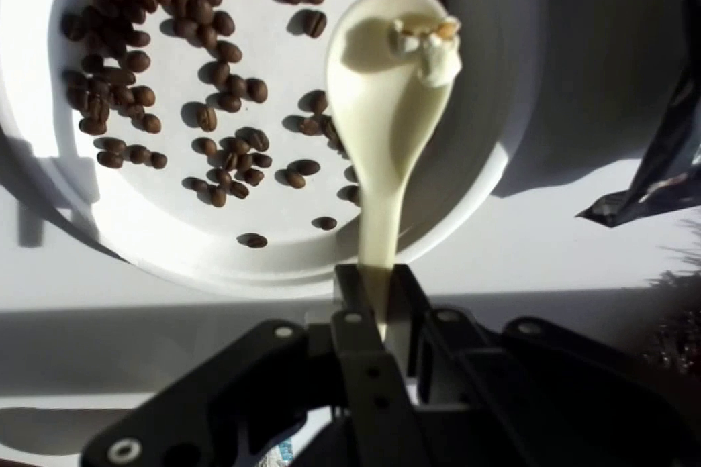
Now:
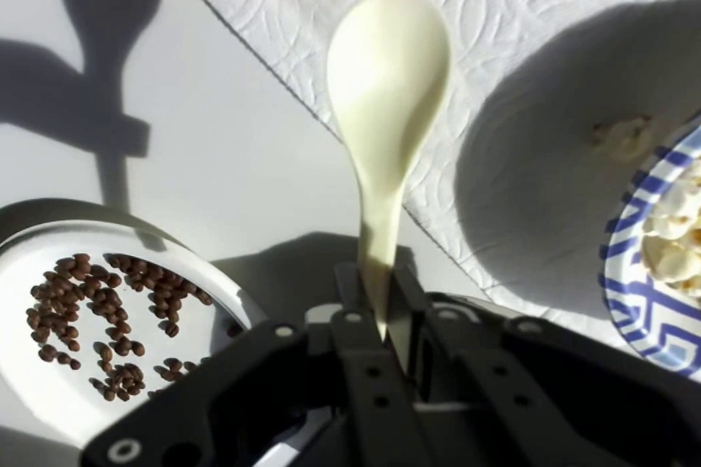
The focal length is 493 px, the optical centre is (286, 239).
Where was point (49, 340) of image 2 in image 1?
[110, 126]
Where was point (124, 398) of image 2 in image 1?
[242, 193]
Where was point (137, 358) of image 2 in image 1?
[257, 109]
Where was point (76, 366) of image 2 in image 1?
[160, 162]
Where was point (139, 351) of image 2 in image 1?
[259, 94]
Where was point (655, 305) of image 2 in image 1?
out of view
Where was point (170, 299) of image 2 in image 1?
out of view
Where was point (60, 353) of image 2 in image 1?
[133, 147]
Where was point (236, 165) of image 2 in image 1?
out of view
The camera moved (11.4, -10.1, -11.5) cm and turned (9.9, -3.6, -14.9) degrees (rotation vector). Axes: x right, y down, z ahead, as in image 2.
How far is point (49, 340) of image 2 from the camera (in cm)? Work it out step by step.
In image 1: (110, 126)
Lens distortion: small
Without the rotation = (110, 126) rotated by (-9.9, 3.6, 14.9) degrees = (171, 178)
Parallax in y = 178 - 340 = -162 px
Pixels from centre = 178 - 239 = -61 px
Depth = (focal length * move down - pixels from centre * move ahead) / parallax = (493 * (-10.1) - (-61) * (-11.5)) / (-162) = (-4979.3 - 701.5) / (-162) = -5680.8 / (-162) = 35.1 cm
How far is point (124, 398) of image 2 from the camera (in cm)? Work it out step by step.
In image 1: (242, 193)
Lens distortion: small
Without the rotation = (242, 193) rotated by (-9.9, 3.6, 14.9) degrees = (275, 272)
Parallax in x = 275 - 124 = 151 px
Pixels from centre = 275 - 286 = -11 px
Depth = (focal length * move right - pixels from centre * move ahead) / parallax = (493 * 11.4 - (-11) * (-11.5)) / 151 = (5620.2 - 126.5) / 151 = 5493.7 / 151 = 36.4 cm
